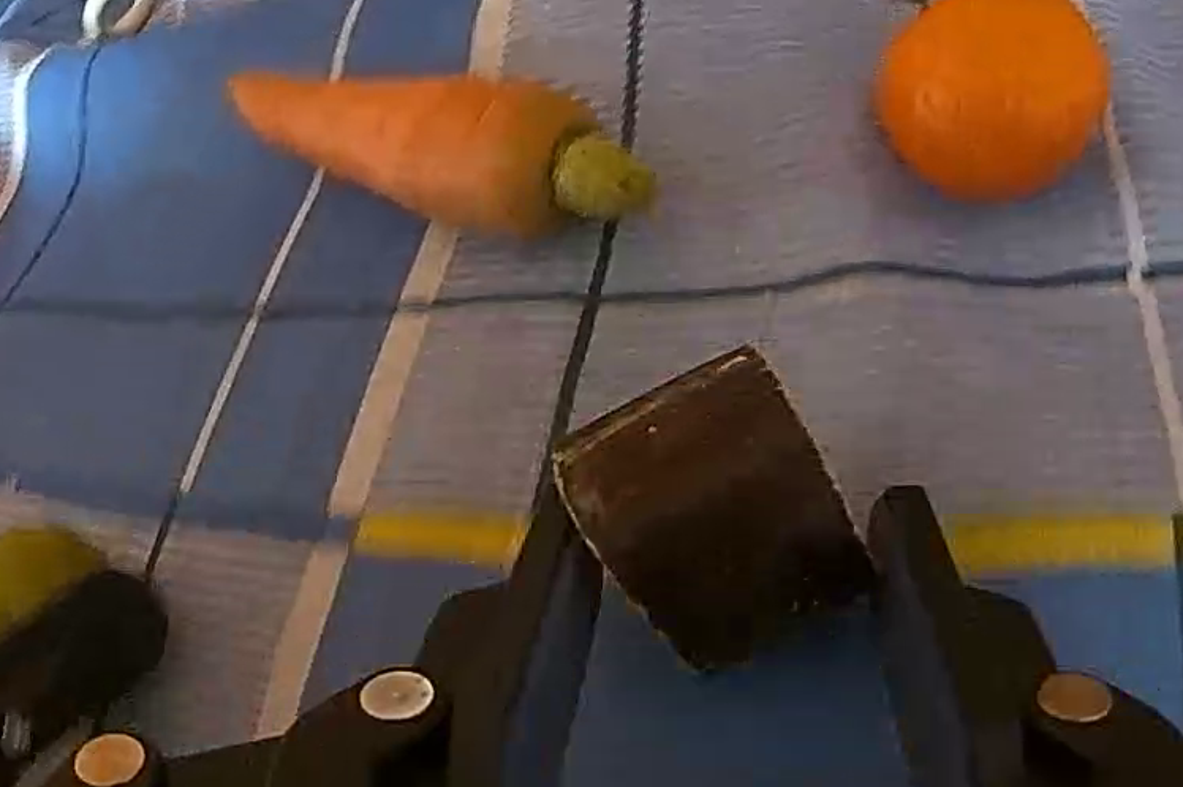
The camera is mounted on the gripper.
<question>Planning a pinch grasp on the dark brown block: how wide is it (metres)? Digits only.</question>
<answer>0.027</answer>
